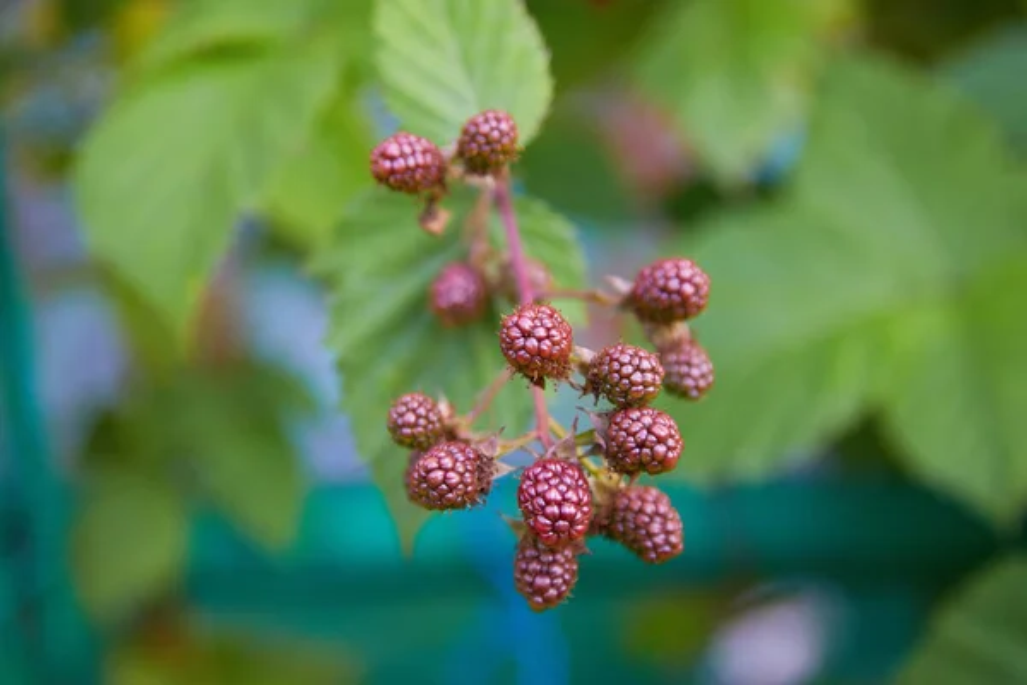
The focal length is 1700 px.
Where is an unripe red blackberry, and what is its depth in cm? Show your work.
Position in the image: (555, 500)
Edge pixels: (543, 459), (567, 542)
Size in the image = sqrt((567 - 543)^2 + (542 - 459)^2) = 86 px
Physical size ≈ 1.5 cm
Depth = focal length * physical size / size in the image = 1700 * 1.5 / 86 = 29.7 cm
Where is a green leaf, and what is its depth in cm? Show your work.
Position in the image: (408, 327)
Edge pixels: (404, 543), (459, 194)
Size in the image = sqrt((459 - 404)^2 + (543 - 194)^2) = 353 px
Physical size ≈ 7.9 cm
Depth = focal length * physical size / size in the image = 1700 * 7.9 / 353 = 38.0 cm
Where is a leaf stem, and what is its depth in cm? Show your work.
Position in the image: (521, 290)
Edge pixels: (504, 173), (548, 447)
Size in the image = sqrt((548 - 504)^2 + (447 - 173)^2) = 278 px
Physical size ≈ 5.8 cm
Depth = focal length * physical size / size in the image = 1700 * 5.8 / 278 = 35.5 cm
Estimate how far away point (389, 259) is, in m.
0.380
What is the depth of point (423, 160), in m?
0.342
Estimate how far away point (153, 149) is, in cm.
50.1
